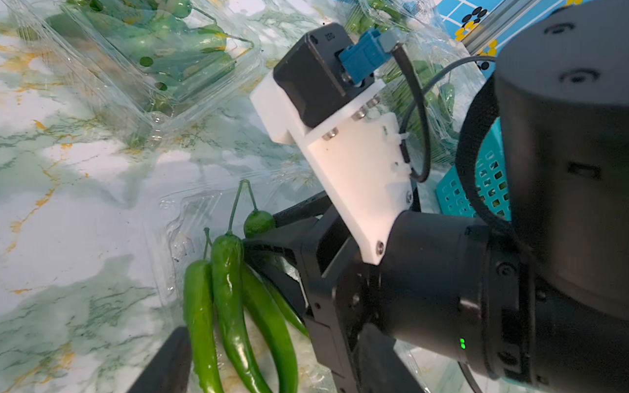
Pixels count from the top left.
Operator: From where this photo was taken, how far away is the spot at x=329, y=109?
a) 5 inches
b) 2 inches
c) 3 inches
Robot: a
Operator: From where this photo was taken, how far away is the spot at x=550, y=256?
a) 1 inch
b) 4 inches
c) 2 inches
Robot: b
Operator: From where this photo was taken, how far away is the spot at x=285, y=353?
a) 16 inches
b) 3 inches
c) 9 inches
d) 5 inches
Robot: c
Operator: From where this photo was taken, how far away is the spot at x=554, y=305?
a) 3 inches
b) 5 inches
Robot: b
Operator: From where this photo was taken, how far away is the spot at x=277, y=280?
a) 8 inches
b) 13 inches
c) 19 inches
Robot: a
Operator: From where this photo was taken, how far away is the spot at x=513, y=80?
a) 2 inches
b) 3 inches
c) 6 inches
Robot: b
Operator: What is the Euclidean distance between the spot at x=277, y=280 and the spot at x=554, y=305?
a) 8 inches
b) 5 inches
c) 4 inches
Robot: b
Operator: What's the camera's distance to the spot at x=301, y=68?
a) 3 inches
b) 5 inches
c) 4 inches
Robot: b
